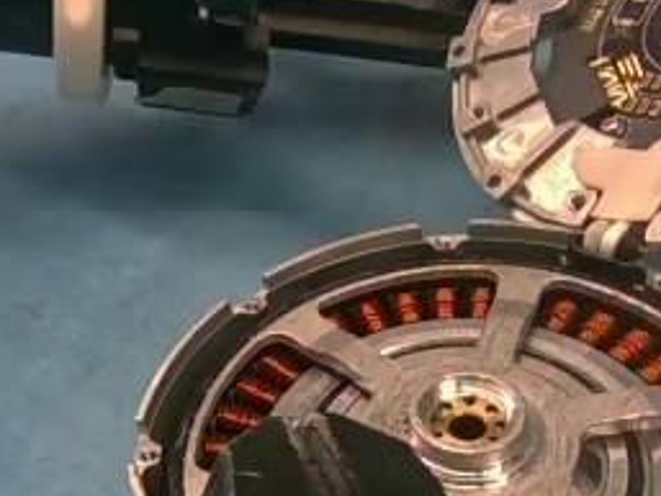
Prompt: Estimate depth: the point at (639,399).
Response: 15.3 cm

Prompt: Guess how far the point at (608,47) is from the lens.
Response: 20.0 cm

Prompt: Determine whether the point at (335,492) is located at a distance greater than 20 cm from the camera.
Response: Nope

